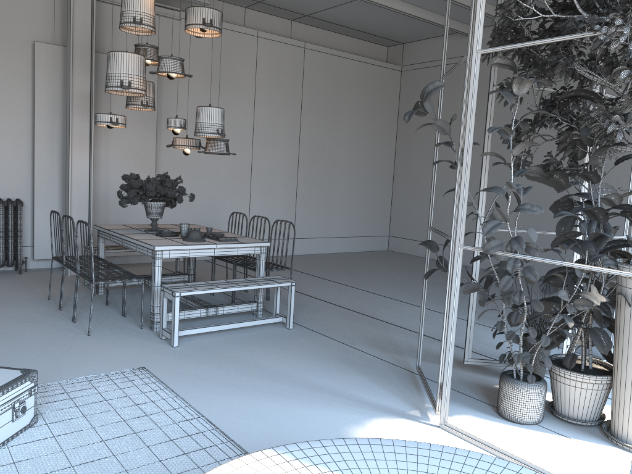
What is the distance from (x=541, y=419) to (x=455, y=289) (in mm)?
1088

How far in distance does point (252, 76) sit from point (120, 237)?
4687 mm

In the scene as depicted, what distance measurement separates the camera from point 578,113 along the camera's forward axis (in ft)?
12.5

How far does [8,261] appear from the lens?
7.03 meters

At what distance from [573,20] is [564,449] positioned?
245 centimetres

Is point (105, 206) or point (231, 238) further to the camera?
point (105, 206)

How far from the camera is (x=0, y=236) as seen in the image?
692 centimetres

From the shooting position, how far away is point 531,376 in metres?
3.48

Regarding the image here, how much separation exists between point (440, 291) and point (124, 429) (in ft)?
17.7

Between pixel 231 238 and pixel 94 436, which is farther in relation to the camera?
pixel 231 238

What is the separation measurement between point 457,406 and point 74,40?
628 centimetres

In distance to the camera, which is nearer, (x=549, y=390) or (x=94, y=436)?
(x=94, y=436)

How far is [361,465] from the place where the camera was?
217 centimetres

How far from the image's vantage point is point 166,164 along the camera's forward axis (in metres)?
8.51

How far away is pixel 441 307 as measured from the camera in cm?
666

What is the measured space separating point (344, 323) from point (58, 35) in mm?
5470

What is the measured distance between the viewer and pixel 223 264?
8779 mm

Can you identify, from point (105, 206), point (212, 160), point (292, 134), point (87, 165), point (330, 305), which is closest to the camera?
point (330, 305)

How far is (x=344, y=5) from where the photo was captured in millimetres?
9079

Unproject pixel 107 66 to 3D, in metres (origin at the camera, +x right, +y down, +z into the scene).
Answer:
(-2.11, -1.73, 5.54)

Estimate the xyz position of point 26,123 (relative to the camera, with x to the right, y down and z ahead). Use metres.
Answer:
(-3.83, -1.50, 7.25)

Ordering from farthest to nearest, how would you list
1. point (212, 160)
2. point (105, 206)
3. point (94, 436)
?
1. point (212, 160)
2. point (105, 206)
3. point (94, 436)

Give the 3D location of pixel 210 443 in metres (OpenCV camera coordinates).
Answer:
(-0.58, 1.14, 3.01)
